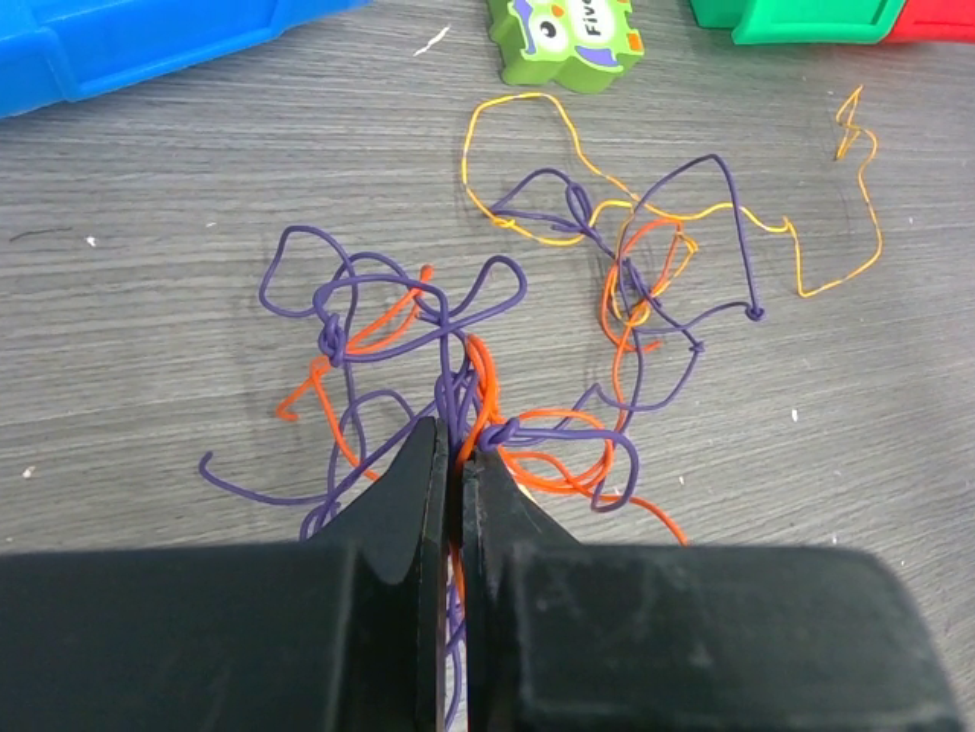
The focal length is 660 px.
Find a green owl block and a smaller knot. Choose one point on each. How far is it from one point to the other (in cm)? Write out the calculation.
Green owl block: pixel (567, 41), depth ≈ 28.3 cm
Smaller knot: pixel (334, 339), depth ≈ 21.7 cm
Difference in the image plane ≈ 15.7 cm
Depth difference = 28.3 - 21.7 = 6.6 cm
Straight-line distance = √(difference in the image plane² + depth difference²) = √(15.7² + 6.6²) = 17.0 cm
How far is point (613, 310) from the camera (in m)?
0.286
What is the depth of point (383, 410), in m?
0.234
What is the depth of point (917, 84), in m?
0.431
